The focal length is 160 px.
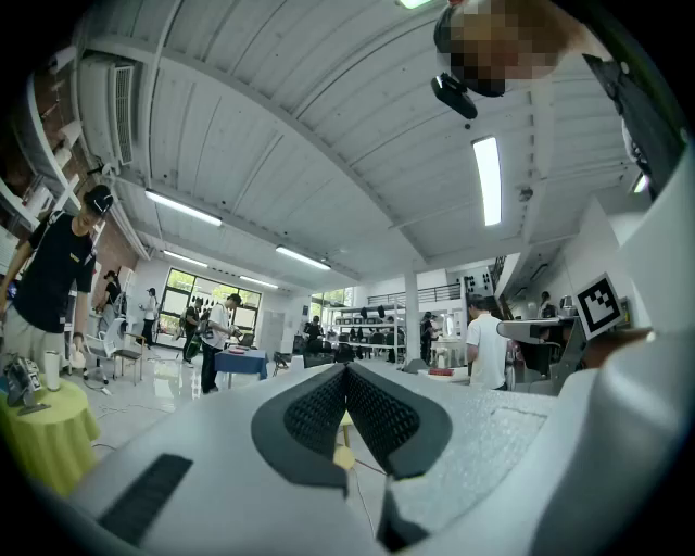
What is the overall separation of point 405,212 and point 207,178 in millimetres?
2887

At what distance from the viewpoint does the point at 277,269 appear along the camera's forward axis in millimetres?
4718

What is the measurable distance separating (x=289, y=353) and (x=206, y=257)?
14.987 ft

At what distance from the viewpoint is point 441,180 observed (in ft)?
5.47

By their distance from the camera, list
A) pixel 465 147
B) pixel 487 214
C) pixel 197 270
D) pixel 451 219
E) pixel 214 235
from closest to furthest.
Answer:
pixel 465 147 < pixel 487 214 < pixel 451 219 < pixel 214 235 < pixel 197 270

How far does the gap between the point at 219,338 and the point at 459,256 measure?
465.7 centimetres

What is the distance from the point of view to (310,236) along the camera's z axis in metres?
3.05

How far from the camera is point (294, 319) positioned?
21.251 feet

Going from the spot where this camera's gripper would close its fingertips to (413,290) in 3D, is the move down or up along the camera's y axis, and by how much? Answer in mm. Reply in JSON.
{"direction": "down", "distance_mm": 237}

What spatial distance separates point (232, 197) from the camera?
203.4cm

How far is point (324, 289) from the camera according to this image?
5417mm

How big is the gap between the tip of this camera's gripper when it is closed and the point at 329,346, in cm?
248.8

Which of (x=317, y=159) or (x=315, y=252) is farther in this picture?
(x=315, y=252)

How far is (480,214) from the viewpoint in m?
2.04

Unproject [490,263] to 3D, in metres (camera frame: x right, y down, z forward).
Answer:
(7.631, -0.776, 7.234)

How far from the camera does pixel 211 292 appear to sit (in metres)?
4.78

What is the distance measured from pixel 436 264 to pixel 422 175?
222.4 centimetres

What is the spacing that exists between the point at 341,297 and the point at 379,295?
5.823 ft

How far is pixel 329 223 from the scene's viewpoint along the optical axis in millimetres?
2666

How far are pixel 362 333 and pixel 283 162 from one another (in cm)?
338.6

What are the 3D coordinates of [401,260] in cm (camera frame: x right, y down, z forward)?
(123.7, -41.5, 374.6)

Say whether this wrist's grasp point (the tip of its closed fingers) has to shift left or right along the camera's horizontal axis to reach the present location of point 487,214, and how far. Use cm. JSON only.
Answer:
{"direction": "right", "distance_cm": 162.4}

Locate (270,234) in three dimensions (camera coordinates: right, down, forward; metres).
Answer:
(-1.470, -0.829, 2.889)

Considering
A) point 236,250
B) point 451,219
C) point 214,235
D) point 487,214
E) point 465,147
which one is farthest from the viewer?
point 236,250

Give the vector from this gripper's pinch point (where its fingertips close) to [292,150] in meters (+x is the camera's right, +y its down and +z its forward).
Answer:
(-0.607, -1.421, 1.342)

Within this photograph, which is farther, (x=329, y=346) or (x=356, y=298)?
(x=356, y=298)

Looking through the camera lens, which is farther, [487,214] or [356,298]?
[356,298]
